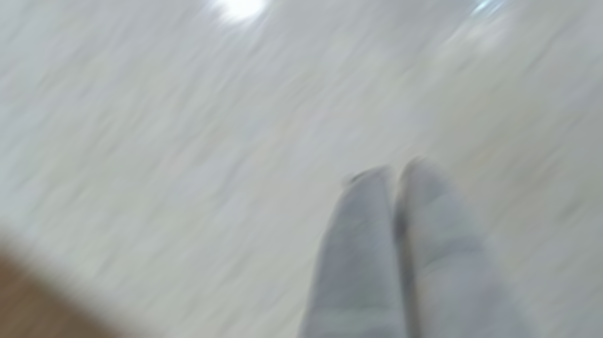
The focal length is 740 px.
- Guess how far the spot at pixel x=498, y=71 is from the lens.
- Around 253 mm.
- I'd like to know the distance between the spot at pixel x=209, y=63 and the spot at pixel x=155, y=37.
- 22 mm
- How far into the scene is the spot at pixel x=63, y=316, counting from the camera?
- Maybe 1094 mm.
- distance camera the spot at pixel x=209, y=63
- The spot at pixel x=209, y=63 sits about 263 mm away.
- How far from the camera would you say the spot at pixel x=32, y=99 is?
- The spot at pixel x=32, y=99 sits about 265 mm away.
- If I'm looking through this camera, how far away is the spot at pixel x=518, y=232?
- Looks like 236 mm.
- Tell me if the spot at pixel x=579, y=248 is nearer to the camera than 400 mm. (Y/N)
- Y
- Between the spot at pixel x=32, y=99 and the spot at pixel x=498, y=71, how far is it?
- Estimated: 162 mm.
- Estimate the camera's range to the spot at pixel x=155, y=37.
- It's 268 mm away.
